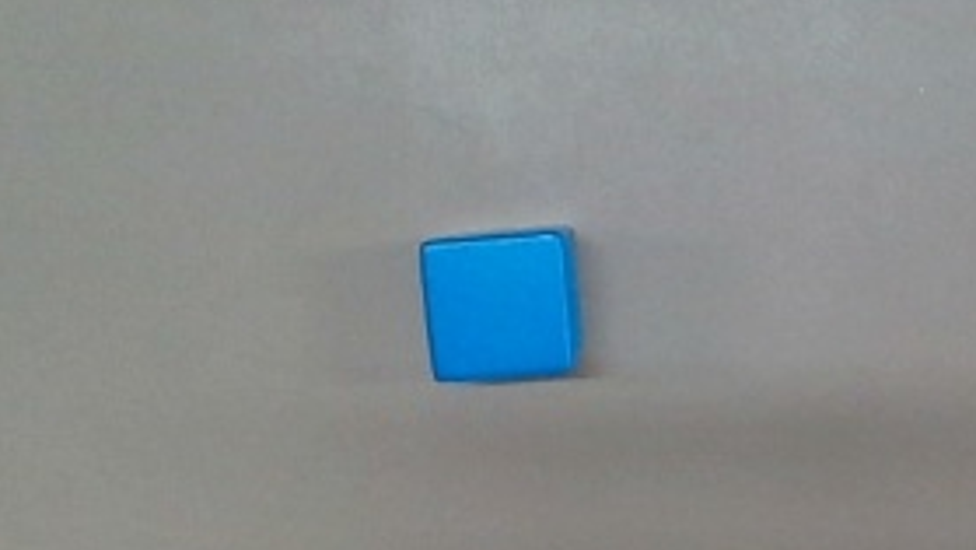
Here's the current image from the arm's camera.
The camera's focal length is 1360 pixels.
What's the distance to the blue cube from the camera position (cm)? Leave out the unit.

47.3

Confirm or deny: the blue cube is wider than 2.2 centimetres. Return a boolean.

True

